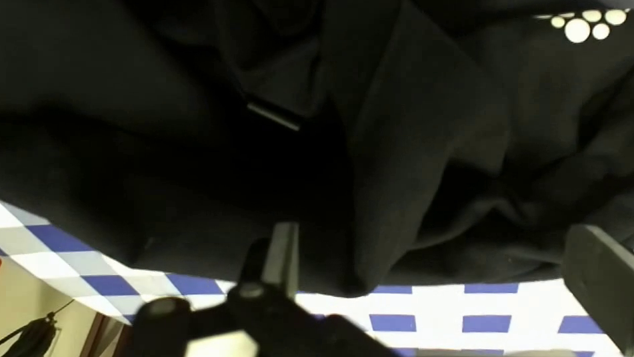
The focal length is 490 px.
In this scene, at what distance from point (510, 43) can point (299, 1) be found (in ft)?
0.279

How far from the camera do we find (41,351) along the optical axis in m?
0.567

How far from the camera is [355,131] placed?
173mm

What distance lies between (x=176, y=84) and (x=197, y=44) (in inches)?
0.68

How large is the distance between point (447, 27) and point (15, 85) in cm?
16.1

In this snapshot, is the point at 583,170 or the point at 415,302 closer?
the point at 583,170

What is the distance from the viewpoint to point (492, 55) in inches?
7.61

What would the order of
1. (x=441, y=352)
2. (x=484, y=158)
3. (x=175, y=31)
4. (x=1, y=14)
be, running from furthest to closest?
(x=441, y=352) > (x=484, y=158) > (x=175, y=31) > (x=1, y=14)

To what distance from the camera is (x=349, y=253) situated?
0.173 m

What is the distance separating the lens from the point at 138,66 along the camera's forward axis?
18.4 cm

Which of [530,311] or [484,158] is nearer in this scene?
[484,158]

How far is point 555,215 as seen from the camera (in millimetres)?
211

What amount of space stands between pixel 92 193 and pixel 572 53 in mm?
193

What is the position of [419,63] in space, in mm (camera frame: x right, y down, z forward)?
(33, -37, 158)

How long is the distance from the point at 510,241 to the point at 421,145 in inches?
2.87

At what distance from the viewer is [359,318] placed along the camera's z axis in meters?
0.475

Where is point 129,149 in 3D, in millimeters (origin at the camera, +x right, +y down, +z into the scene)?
(-74, -12, 199)

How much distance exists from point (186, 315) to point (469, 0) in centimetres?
15.3

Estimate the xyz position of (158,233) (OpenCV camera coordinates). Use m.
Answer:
(-0.059, 0.021, 0.186)

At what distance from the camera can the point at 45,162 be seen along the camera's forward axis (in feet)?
0.598

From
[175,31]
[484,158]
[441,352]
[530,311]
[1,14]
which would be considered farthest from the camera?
[441,352]

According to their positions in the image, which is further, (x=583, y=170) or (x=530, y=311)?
(x=530, y=311)

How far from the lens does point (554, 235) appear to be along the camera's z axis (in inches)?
8.07
